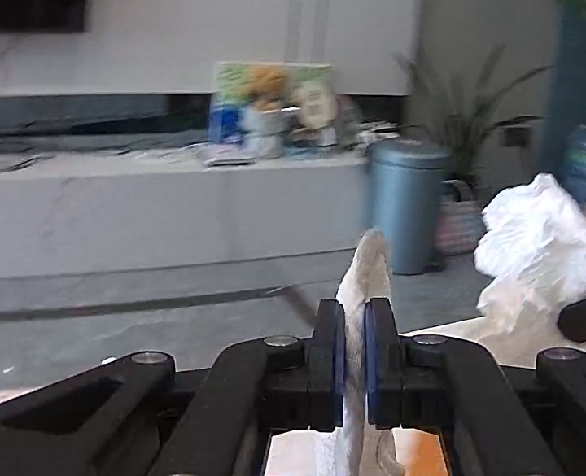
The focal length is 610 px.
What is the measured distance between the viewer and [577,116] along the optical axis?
2495mm

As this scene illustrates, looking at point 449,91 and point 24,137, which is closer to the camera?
point 24,137

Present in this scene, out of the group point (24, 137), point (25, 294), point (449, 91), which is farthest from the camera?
point (449, 91)

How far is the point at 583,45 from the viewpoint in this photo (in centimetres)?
236.0

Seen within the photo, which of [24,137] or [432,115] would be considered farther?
[432,115]

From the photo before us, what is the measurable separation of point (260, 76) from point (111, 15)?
1.682ft

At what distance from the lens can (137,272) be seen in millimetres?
1749

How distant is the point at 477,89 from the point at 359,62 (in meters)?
0.55

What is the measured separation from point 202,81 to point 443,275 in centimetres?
98.0

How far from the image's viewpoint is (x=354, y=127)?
203.0 cm

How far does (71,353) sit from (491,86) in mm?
1839

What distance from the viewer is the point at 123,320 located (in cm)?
150.6

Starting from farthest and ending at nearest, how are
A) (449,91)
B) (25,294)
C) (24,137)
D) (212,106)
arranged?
(449,91) → (212,106) → (24,137) → (25,294)

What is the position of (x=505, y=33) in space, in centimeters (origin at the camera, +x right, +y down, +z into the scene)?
(84.0, -80.7, 222.0)

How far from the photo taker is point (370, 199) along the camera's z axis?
186.4 cm

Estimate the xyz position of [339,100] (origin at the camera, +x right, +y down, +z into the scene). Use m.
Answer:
(0.157, -0.468, 2.034)

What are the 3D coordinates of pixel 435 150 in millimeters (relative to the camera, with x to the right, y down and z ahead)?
(430, -260, 1786)

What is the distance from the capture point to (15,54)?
63.49 inches

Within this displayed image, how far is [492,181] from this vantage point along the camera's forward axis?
2.47 meters

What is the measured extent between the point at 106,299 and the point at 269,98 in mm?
803

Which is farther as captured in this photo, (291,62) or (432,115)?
(432,115)

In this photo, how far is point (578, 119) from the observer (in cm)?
250.0

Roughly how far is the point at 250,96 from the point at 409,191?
1.924 feet
